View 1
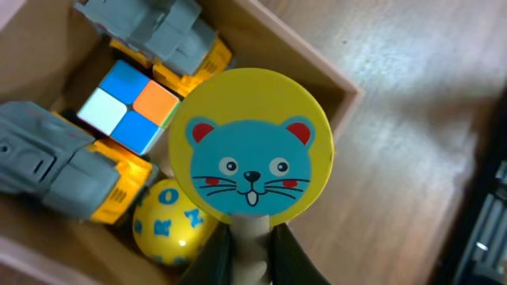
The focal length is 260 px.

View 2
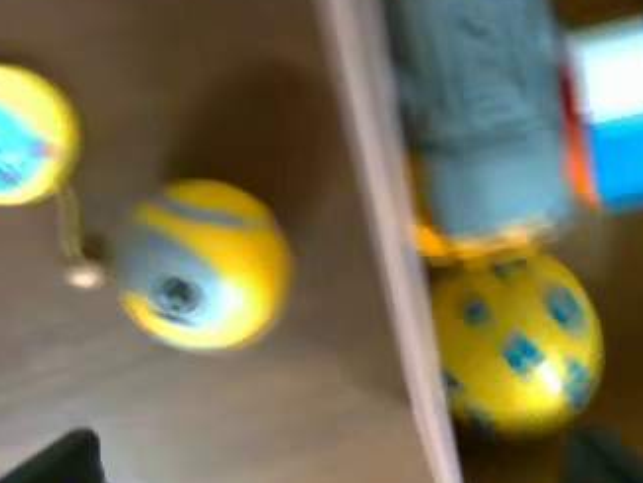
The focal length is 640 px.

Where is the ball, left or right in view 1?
left
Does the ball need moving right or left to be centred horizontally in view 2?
right
